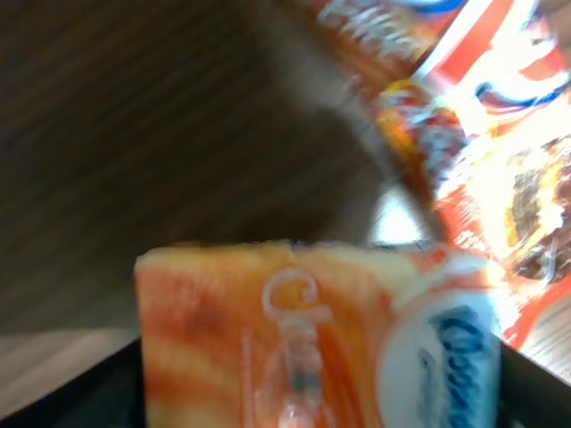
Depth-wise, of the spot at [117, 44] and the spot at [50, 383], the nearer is the spot at [117, 44].
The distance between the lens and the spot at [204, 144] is 94 mm.
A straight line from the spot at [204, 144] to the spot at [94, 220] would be 32 mm long.
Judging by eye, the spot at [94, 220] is 96 mm from the camera.
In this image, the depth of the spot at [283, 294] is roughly 68 mm.
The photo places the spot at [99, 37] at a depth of 82 mm.
